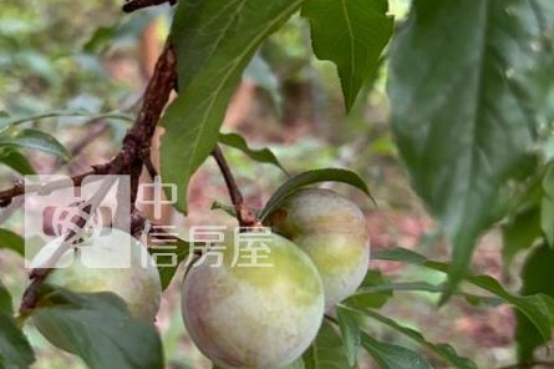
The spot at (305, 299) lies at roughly 356 mm from the camera.
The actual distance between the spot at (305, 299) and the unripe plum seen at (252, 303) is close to 15 mm.
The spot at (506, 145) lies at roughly 284 mm from the camera.
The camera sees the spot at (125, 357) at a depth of 318 mm.
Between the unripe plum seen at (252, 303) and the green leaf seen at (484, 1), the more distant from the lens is the unripe plum.
